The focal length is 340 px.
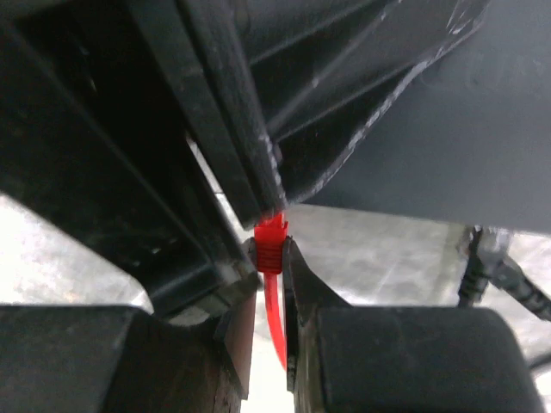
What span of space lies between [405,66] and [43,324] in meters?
0.082

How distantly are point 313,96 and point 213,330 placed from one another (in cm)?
4.7

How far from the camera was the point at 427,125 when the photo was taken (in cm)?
12.7

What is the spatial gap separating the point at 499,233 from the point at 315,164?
0.371ft

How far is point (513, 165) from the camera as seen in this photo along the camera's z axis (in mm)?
130

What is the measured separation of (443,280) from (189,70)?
148mm

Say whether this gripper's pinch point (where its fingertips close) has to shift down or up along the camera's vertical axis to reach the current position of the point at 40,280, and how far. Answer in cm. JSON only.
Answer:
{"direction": "down", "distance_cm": 2.6}

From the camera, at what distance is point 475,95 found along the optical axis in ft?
0.401

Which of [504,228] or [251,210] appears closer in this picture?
[251,210]

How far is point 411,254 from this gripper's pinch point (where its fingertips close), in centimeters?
6.4

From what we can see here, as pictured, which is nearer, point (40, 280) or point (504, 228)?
point (504, 228)

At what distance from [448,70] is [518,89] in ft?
0.085

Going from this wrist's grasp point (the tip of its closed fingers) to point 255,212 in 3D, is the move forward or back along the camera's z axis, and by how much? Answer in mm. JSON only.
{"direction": "back", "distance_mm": 83}

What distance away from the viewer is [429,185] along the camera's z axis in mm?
136

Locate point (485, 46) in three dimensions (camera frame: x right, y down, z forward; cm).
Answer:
(7.0, -5.5, 11.6)

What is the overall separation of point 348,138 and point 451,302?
0.124 metres

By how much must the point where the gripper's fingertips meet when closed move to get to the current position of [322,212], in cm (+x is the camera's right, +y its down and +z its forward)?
(2.3, -1.5, 0.1)

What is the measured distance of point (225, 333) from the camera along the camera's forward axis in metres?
0.068

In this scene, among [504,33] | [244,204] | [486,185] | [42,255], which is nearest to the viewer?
[244,204]

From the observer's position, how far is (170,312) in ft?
0.209

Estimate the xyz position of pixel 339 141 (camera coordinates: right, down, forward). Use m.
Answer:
(0.012, -0.013, 0.069)

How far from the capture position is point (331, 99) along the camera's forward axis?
6.9cm

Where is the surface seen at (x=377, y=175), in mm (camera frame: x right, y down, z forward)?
(38, -12, 135)

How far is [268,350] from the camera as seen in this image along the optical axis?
0.186 metres

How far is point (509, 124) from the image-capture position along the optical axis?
12.5 cm

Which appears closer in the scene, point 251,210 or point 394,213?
point 251,210

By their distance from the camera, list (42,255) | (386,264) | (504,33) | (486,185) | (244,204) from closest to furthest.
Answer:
(244,204) → (504,33) → (486,185) → (386,264) → (42,255)
